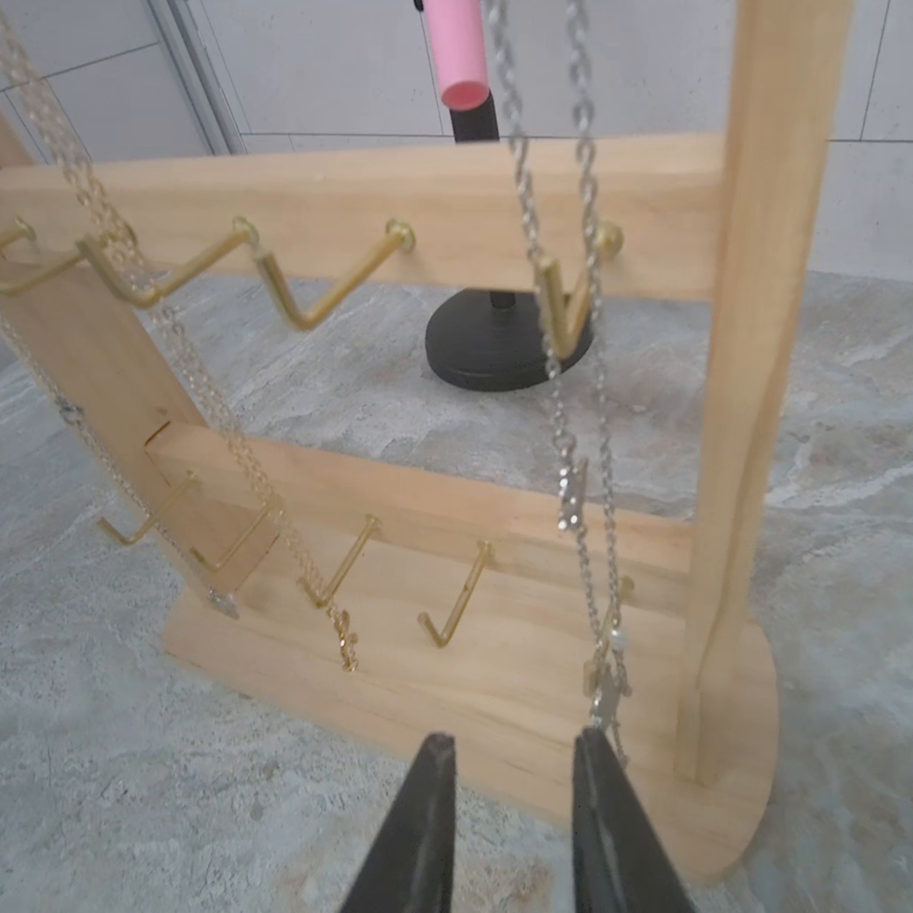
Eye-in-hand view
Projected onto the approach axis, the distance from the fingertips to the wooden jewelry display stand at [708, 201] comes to 2.8 cm.
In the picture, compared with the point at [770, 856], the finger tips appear higher.
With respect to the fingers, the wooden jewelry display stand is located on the right.
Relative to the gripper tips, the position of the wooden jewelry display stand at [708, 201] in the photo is higher.
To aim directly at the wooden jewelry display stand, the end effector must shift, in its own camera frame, up.
